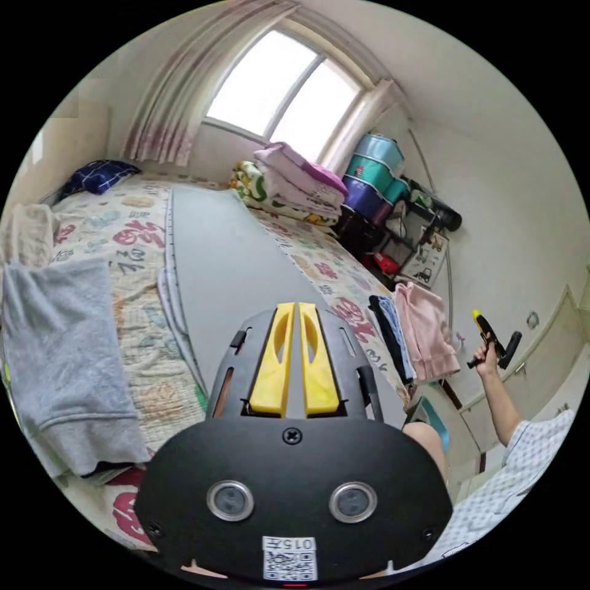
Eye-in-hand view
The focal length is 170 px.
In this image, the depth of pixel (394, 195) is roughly 216.2 centimetres.
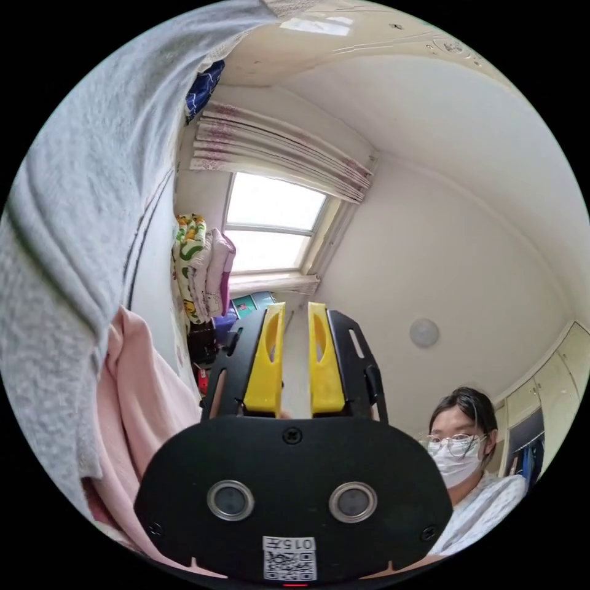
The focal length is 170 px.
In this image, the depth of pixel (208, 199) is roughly 189.0 centimetres.
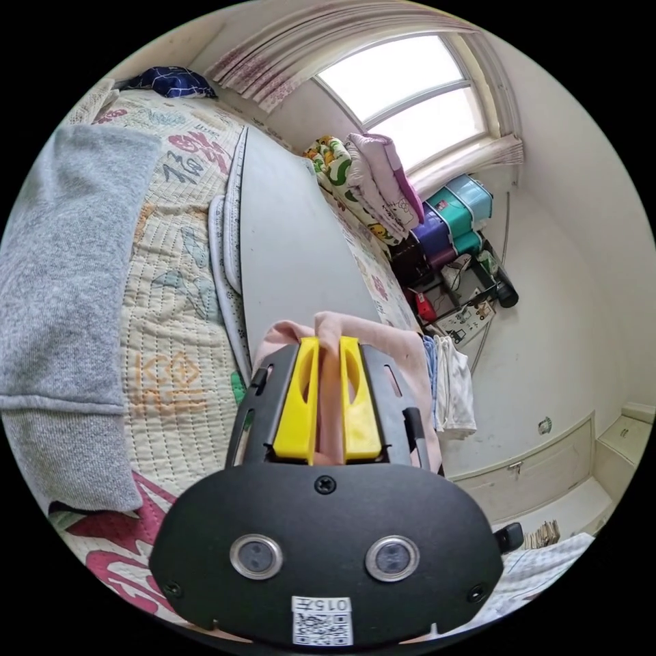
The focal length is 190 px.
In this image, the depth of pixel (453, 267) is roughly 238.2 centimetres.
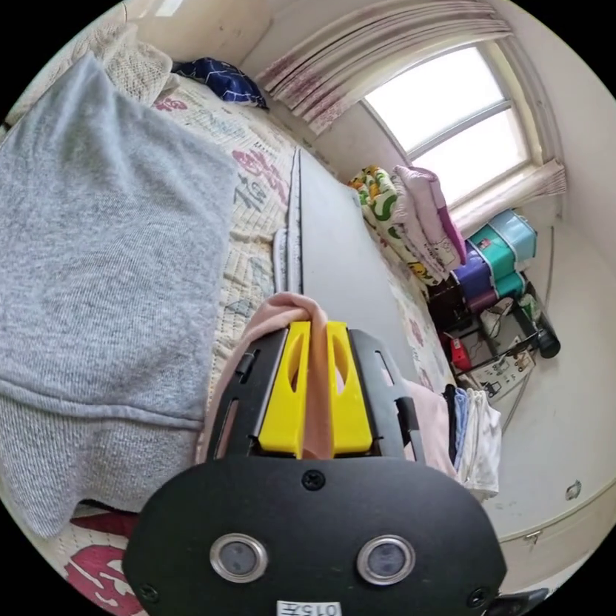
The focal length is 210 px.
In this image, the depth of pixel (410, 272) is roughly 182.4 centimetres.
